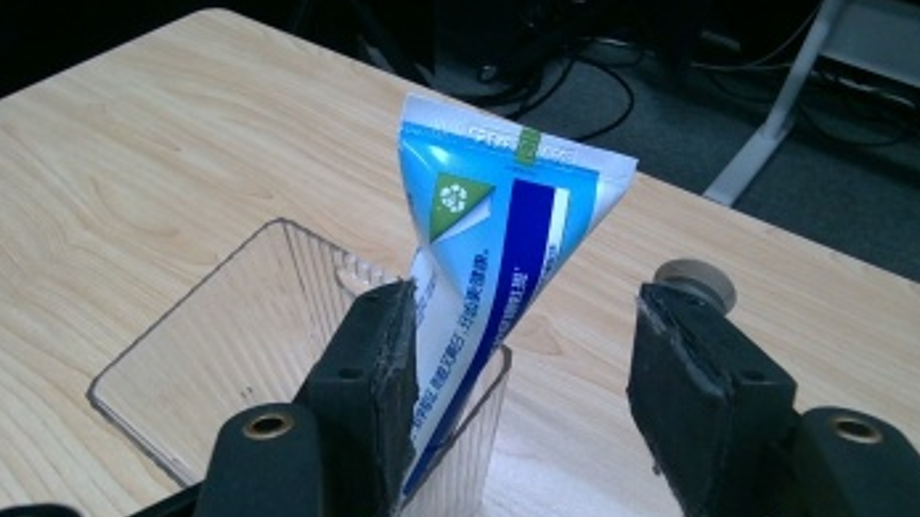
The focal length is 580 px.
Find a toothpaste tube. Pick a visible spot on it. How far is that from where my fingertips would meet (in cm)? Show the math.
Where the fingertips would meet: pixel (524, 343), depth ≈ 11.2 cm
Toothpaste tube: pixel (513, 189), depth ≈ 13.3 cm
Forward = object depth - fingertip depth = 13.3 - 11.2 = 2.1 cm
Right of the fingertips ≈ -0.1 cm
Down from the fingertips ≈ -3.4 cm
Total distance = sqrt(forward^2 + right^2 + down^2) = sqrt(2.1^2 + (-0.1)^2 + (-3.4)^2) = 4.0 cm
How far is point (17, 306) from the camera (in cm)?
33.6
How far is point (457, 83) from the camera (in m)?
1.554
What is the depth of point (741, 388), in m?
0.071
